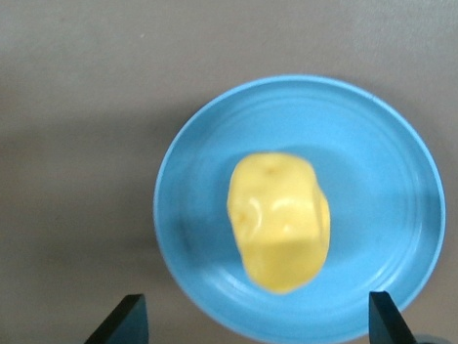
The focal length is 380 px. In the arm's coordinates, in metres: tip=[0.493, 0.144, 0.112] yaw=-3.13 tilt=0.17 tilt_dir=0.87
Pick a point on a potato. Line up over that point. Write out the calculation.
Potato: at (278, 220)
Where the gripper would land: (278, 231)
Offset right in the picture ≈ 0.000 m
Offset up in the picture ≈ 0.008 m
Picture right, in the arm's axes = (cos(yaw), sin(yaw)) = (cos(-3.13), sin(-3.13)) = (-1.000, -0.012)
Picture up, in the arm's axes = (-sin(yaw), cos(yaw)) = (0.012, -1.000)
Move = offset right × picture right + offset up × picture up = 0.000 × (-1.000, -0.012) + 0.008 × (0.012, -1.000) = (0.000, -0.008) m
New position = tip + move = (0.493, 0.144) + (0.000, -0.008) = (0.493, 0.136) m
Distance to move = √(0.000² + (-0.008)²) = 0.008 m
Lined up before the move (within 0.02 m)? 0.008 < 0.02, so yes
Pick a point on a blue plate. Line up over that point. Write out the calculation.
Blue plate: at (389, 184)
Where the gripper would land: (278, 231)
Offset right in the picture ≈ 0.073 m
Offset up in the picture ≈ 0.021 m
Picture right, in the arm's axes = (cos(yaw), sin(yaw)) = (cos(-3.13), sin(-3.13)) = (-1.000, -0.012)
Picture up, in the arm's axes = (-sin(yaw), cos(yaw)) = (0.012, -1.000)
Move = offset right × picture right + offset up × picture up = 0.073 × (-1.000, -0.012) + 0.021 × (0.012, -1.000) = (-0.073, -0.022) m
New position = tip + move = (0.493, 0.144) + (-0.073, -0.022) = (0.420, 0.122) m
Distance to move = √((-0.073)² + (-0.022)²) = 0.076 m
Lined up before the move (within 0.02 m)? 0.076 ≥ 0.02, so no
